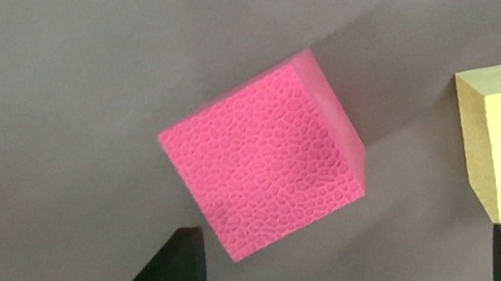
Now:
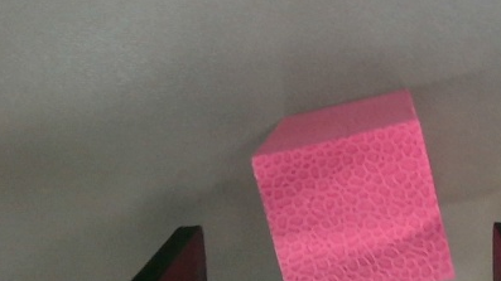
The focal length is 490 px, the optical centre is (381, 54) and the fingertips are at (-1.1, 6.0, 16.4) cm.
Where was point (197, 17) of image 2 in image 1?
[102, 33]
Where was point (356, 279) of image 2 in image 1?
[279, 217]
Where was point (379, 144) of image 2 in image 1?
[262, 94]
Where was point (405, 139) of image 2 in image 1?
[283, 83]
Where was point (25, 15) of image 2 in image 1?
out of view
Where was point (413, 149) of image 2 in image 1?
[293, 90]
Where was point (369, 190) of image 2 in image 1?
[266, 137]
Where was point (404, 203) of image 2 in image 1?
[300, 140]
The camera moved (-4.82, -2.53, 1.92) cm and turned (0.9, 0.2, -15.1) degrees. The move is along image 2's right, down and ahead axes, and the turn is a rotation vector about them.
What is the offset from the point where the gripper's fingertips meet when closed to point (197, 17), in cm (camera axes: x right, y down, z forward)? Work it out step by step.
Match in image 1: (102, 33)
Lens distortion: small
Corrected for the turn = (102, 33) rotated by (-0.9, -0.2, 15.1) degrees = (114, -32)
Parallax in x = 114 - 197 = -83 px
Pixels from centre = 114 - 381 = -267 px
Depth = (focal length * move right - pixels from centre * move ahead) / parallax = (490 * (-4.82) - (-267) * 1.92) / (-83) = (-2361.8 - (-512.64)) / (-83) = -1849.16 / (-83) = 22.3 cm
Right of the camera = (x - centre x) * depth / focal length = (197 - 381) * 22.3 / 490 = -8.4 cm
Down from the camera = (y - centre y) * depth / focal length = (17 - 54) * 22.3 / 490 = -1.7 cm
From the fingertips = (right, down, depth) - fingertips = (-8.4, -1.7, 22.3) - (-1.1, 6.0, 16.4) = (-7.3, -7.7, 5.9) cm
Between the fingers? no
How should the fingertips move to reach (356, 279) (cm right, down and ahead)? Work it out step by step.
Match in image 1: (279, 217)
Lens distortion: small
Corrected for the turn = (279, 217) rotated by (-0.9, -0.2, 15.1) degrees = (237, 193)
Parallax in x = 237 - 356 = -119 px
Pixels from centre = 237 - 381 = -144 px
Depth = (focal length * move right - pixels from centre * move ahead) / parallax = (490 * (-4.82) - (-144) * 1.92) / (-119) = (-2361.8 - (-276.48)) / (-119) = -2085.32 / (-119) = 17.5 cm
Right of the camera = (x - centre x) * depth / focal length = (356 - 381) * 17.5 / 490 = -0.9 cm
Down from the camera = (y - centre y) * depth / focal length = (279 - 54) * 17.5 / 490 = 8.0 cm
From the fingertips = (right, down, depth) - fingertips = (-0.9, 8.0, 17.5) - (-1.1, 6.0, 16.4) = (0.2, 2.0, 1.1) cm
Between the fingers? no
